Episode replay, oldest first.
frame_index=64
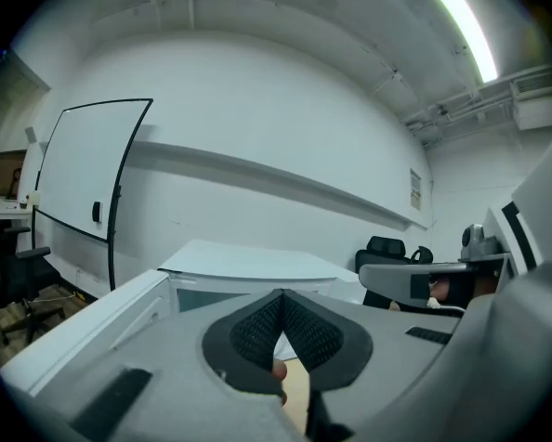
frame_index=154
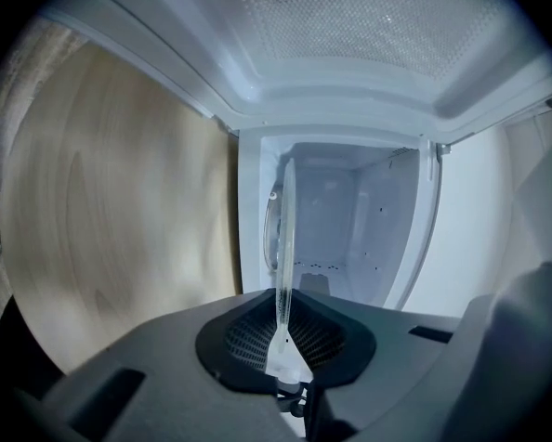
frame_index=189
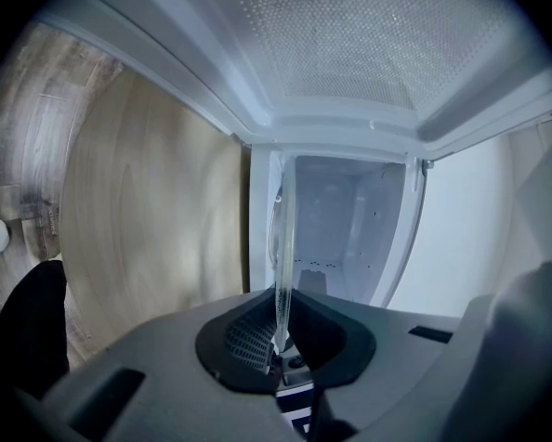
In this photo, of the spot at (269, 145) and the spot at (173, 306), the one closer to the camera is the spot at (173, 306).
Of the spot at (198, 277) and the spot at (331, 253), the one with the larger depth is the spot at (331, 253).
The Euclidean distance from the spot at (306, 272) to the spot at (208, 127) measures 40 cm.
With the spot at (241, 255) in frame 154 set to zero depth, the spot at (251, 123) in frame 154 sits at -6 cm.
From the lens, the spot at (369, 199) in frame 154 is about 28 cm away.
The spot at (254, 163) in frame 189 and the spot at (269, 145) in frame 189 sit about 3 cm from each other.
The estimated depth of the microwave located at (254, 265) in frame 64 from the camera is 30 cm.
